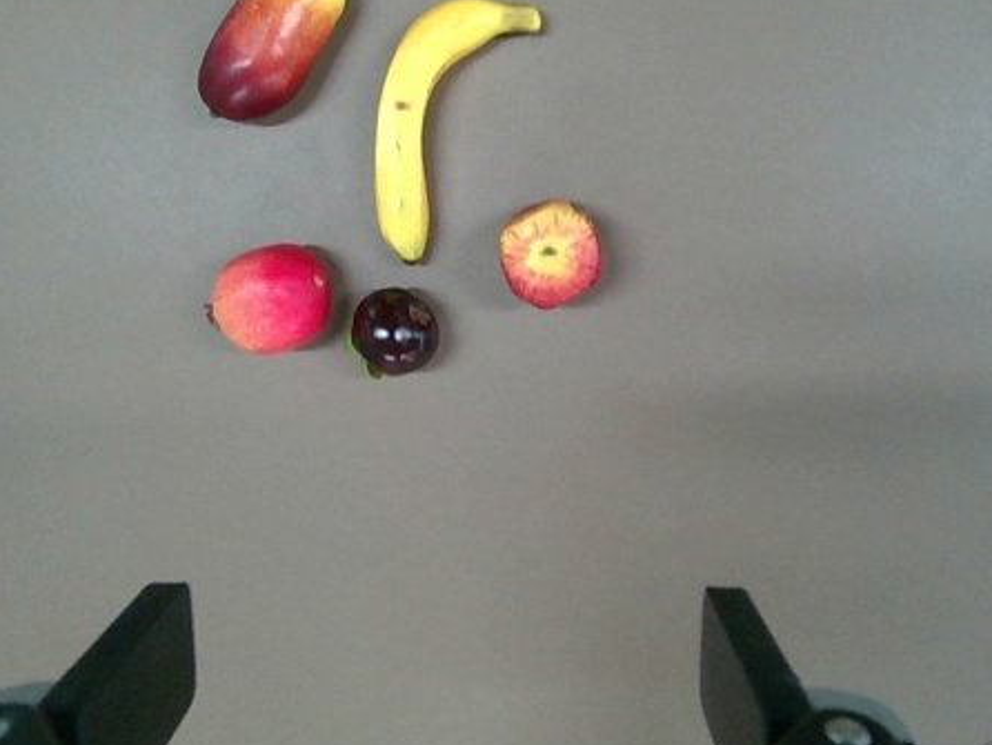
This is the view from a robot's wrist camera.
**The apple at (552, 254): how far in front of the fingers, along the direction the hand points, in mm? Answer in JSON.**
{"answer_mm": 392}

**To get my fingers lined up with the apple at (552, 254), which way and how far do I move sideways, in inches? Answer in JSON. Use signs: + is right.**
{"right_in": 1.7}

